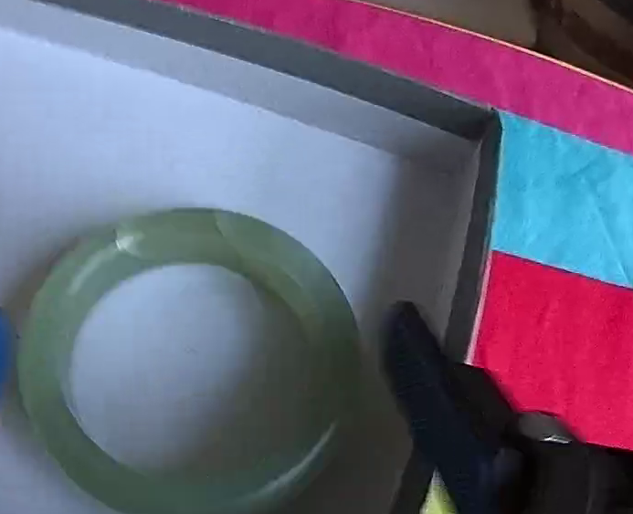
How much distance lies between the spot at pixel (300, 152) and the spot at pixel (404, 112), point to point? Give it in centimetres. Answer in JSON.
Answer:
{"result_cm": 4}
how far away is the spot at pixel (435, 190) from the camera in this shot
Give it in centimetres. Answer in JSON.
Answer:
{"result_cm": 17}
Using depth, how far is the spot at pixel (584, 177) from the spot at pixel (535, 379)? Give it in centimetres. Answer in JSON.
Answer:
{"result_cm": 8}
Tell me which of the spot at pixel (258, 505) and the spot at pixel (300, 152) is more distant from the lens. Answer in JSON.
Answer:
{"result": "spot at pixel (300, 152)"}
